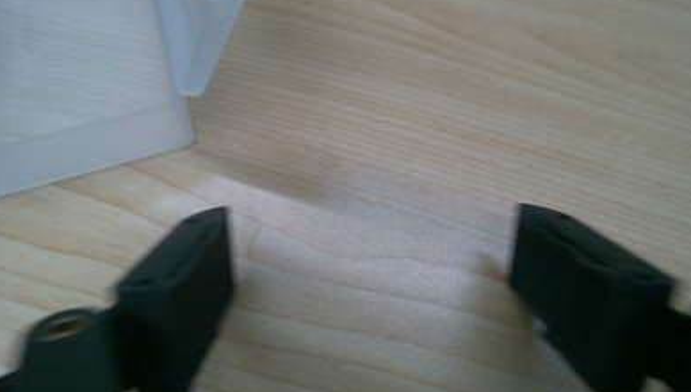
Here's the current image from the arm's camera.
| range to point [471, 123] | 134mm |
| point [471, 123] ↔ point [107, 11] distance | 157mm |
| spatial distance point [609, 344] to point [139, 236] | 114mm |
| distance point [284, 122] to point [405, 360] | 84mm |
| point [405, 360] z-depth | 95mm |
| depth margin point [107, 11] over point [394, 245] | 52mm |
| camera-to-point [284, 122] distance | 133mm |
